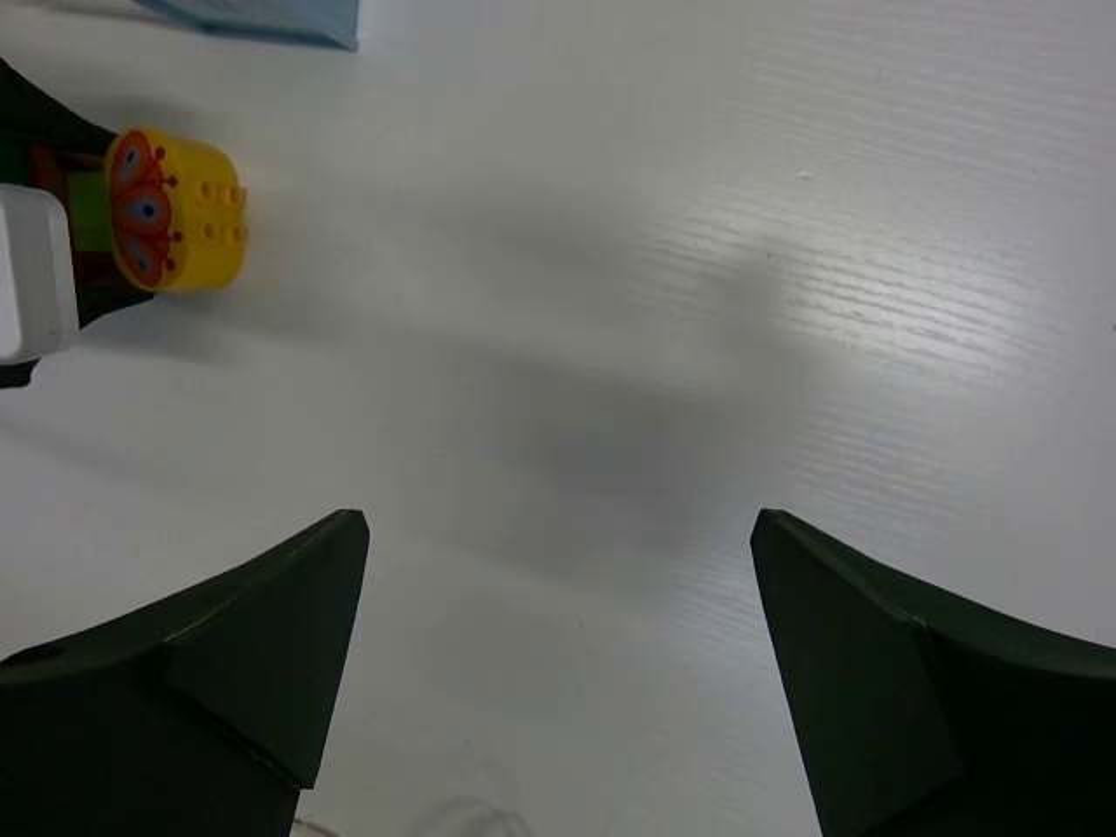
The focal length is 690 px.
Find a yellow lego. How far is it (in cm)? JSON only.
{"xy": [176, 196], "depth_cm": 25.8}
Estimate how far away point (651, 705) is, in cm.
28.8
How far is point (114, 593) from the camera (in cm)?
35.4
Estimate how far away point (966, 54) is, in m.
0.220
